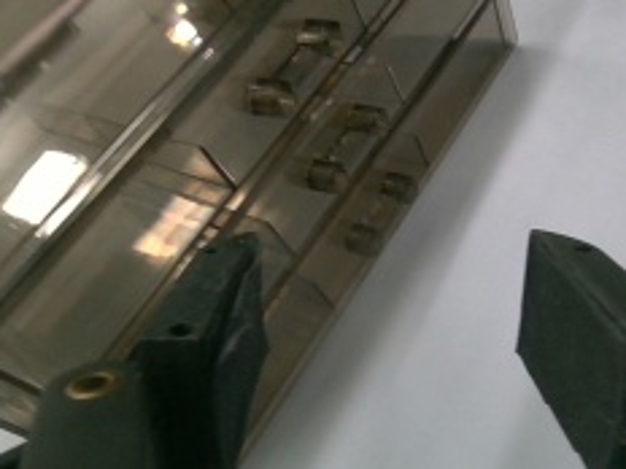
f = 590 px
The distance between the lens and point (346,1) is 184 mm.
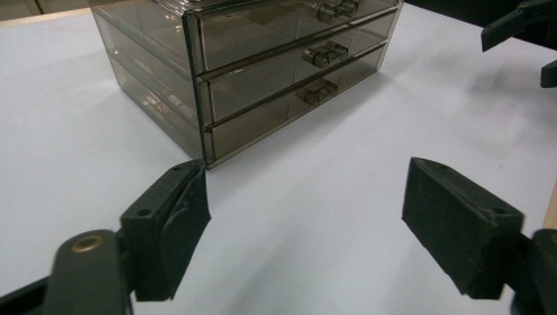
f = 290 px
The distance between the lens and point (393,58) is 350 mm.
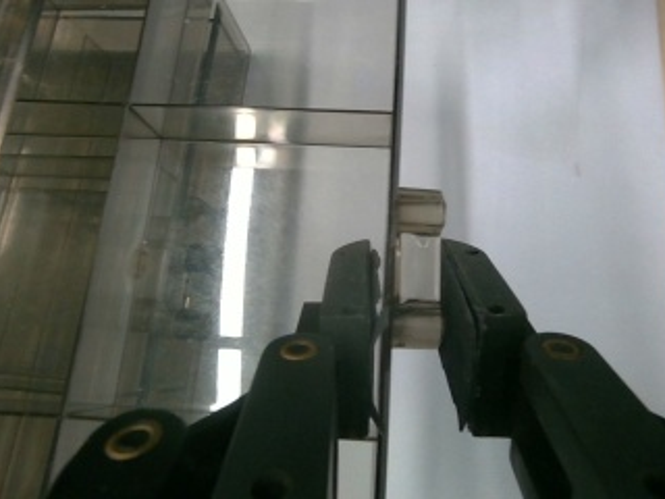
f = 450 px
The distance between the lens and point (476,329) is 75 mm.
